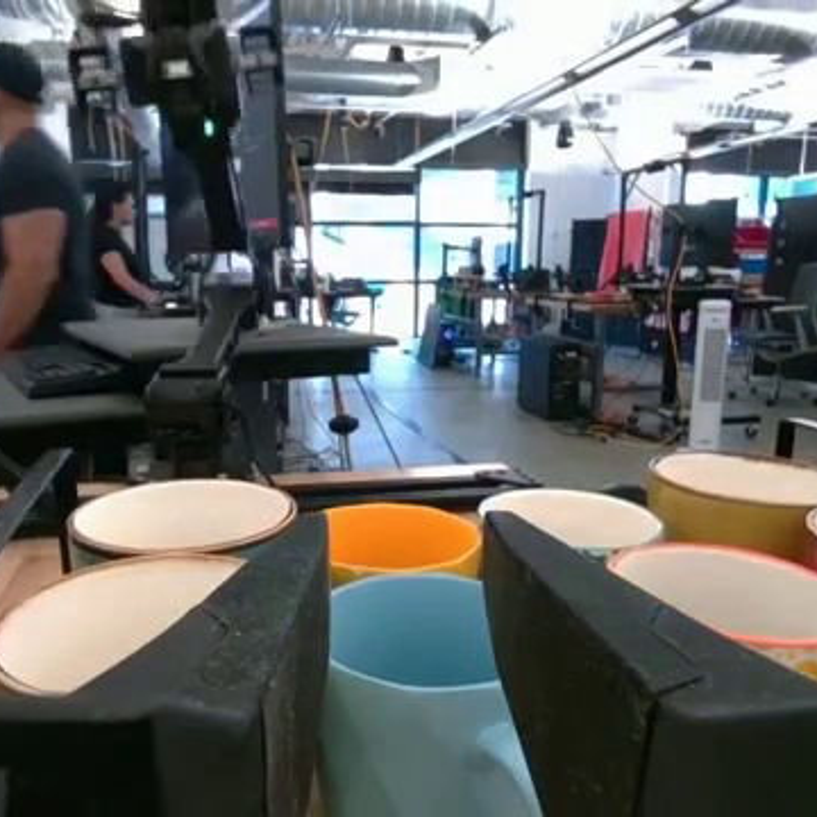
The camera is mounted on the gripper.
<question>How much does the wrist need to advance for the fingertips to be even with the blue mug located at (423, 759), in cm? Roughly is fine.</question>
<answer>That'd be 8 centimetres.</answer>
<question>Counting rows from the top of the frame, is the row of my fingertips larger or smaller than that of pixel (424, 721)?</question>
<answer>The row number is smaller for the fingertips.</answer>
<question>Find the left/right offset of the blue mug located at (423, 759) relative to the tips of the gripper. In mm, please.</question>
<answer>Roughly 14 millimetres right for the blue mug located at (423, 759).</answer>
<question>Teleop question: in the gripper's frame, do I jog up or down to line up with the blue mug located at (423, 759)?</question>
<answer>To aim directly at the blue mug located at (423, 759), the end effector must shift, in its own frame, down.</answer>
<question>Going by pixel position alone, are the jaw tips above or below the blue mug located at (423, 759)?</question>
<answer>In the picture, the jaw tips are above the blue mug located at (423, 759).</answer>
